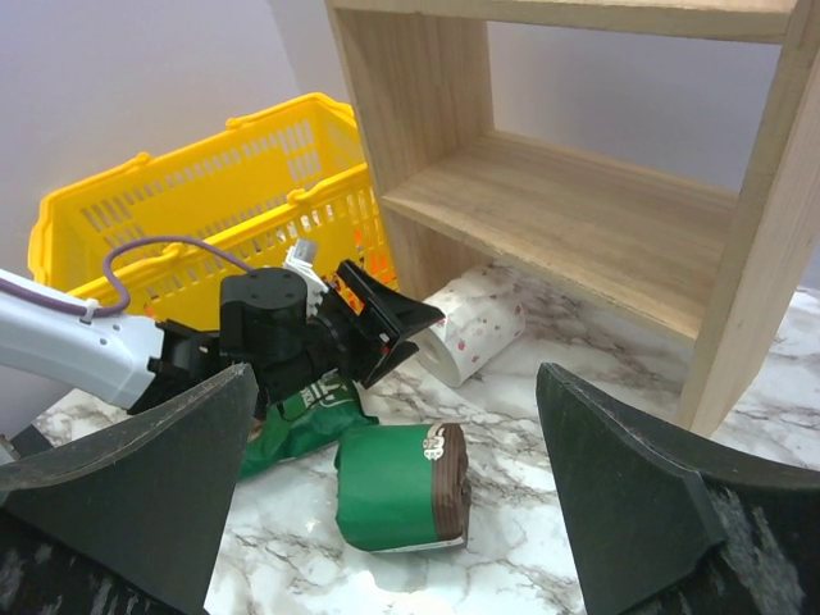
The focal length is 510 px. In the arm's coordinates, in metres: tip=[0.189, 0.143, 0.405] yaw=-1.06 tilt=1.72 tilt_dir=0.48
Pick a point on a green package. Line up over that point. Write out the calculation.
Green package: at (402, 473)
Going straight down, the gripper lands: below the picture
Error right in the picture ≈ -0.055 m
Error up in the picture ≈ 0.144 m
Picture right, in the arm's axes = (cos(yaw), sin(yaw)) = (cos(-1.06), sin(-1.06)) = (0.489, -0.872)
Picture up, in the arm's axes = (-sin(yaw), cos(yaw)) = (0.872, 0.489)
Move = error right * picture right + error up * picture up = -0.055 * (0.489, -0.872) + 0.144 * (0.872, 0.489) = (0.099, 0.118) m
Goal = tip + move = (0.189, 0.143) + (0.099, 0.118) = (0.288, 0.261) m
Length of the move = sqrt(0.099^2 + 0.118^2) = 0.154 m
Lined up already (within 0.02 m)? 0.154 >= 0.02, so no
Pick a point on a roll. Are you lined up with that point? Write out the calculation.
Roll: at (479, 304)
Going straight down, the gripper lands: below the picture
Error right in the picture ≈ 0.037 m
Error up in the picture ≈ 0.344 m
Picture right, in the arm's axes = (cos(yaw), sin(yaw)) = (cos(-1.06), sin(-1.06)) = (0.489, -0.872)
Picture up, in the arm's axes = (-sin(yaw), cos(yaw)) = (0.872, 0.489)
Move = error right * picture right + error up * picture up = 0.037 * (0.489, -0.872) + 0.344 * (0.872, 0.489) = (0.318, 0.136) m
Goal = tip + move = (0.189, 0.143) + (0.318, 0.136) = (0.507, 0.279) m
Length of the move = sqrt(0.318^2 + 0.136^2) = 0.346 m
Lined up (within 0.02 m)? 0.346 >= 0.02, so no
